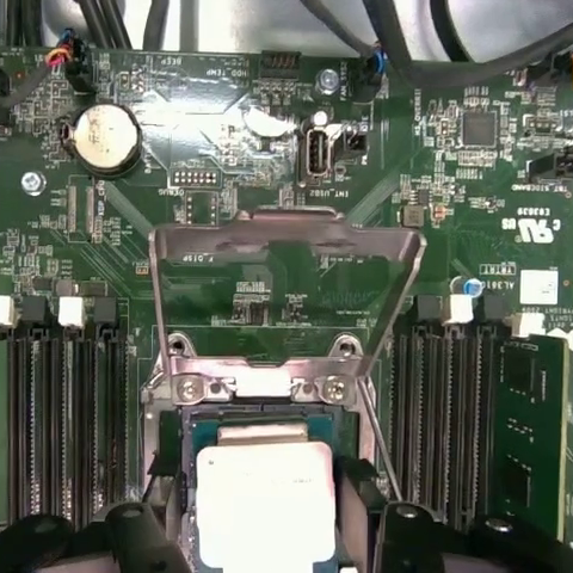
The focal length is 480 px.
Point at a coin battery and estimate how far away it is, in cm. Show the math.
Pixel: (105, 134)
Endpoints: (88, 106), (120, 177)
Apparent size = sqrt((120 - 88)^2 + (177 - 106)^2) = 78 px
True size ≈ 2.4 cm
Distance from the camera = focal length * true size / apparent size = 480 * 2.4 / 78 = 14.8 cm
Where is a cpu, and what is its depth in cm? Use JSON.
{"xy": [265, 507], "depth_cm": 13.5}
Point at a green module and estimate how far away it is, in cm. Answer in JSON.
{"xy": [533, 430], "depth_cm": 13.8}
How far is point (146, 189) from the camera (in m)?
0.154
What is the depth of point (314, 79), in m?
0.156
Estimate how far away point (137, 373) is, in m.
0.155
